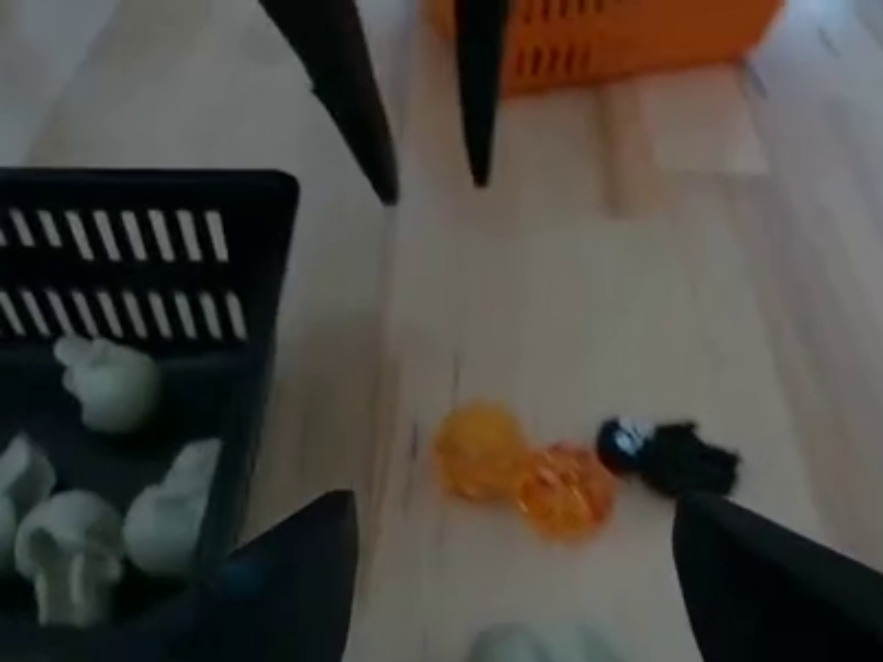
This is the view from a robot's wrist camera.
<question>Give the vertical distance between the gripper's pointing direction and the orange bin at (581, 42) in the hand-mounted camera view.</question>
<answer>0.087 m up</answer>
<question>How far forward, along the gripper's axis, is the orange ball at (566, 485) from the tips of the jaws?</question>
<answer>Roughly 0.057 m</answer>
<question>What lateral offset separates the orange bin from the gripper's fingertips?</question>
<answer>0.041 m right</answer>
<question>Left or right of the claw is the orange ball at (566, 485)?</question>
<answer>Right</answer>
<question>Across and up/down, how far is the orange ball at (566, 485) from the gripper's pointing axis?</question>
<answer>0.018 m right, 0.024 m down</answer>
